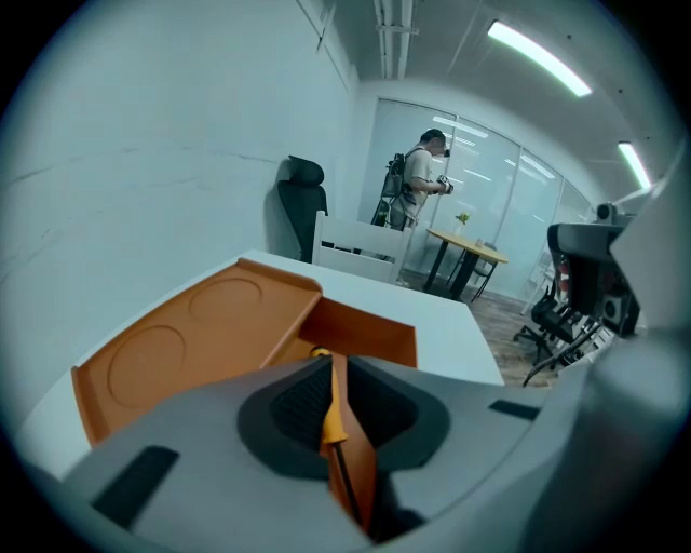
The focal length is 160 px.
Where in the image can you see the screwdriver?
(330, 416)

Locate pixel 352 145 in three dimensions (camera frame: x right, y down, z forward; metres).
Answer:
(0.107, -1.748, 1.813)

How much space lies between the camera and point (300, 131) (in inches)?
32.29

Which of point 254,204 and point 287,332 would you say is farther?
point 254,204

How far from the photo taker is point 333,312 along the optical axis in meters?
0.20

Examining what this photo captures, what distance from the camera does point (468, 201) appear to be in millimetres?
1869

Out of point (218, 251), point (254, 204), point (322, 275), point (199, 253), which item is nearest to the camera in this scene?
point (322, 275)

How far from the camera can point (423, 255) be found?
7.719 ft

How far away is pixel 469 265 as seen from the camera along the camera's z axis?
1.56m

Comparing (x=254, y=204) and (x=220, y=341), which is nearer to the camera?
(x=220, y=341)

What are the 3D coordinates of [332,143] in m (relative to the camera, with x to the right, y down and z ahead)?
(-0.120, -1.293, 1.310)

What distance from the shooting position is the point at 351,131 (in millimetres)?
1711

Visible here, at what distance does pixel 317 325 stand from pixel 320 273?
18.0cm

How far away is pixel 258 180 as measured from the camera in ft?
2.20

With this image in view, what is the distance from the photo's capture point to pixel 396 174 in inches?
48.43

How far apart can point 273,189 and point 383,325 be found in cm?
92.4

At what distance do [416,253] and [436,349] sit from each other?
238.5cm

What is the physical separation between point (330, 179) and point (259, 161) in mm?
1069
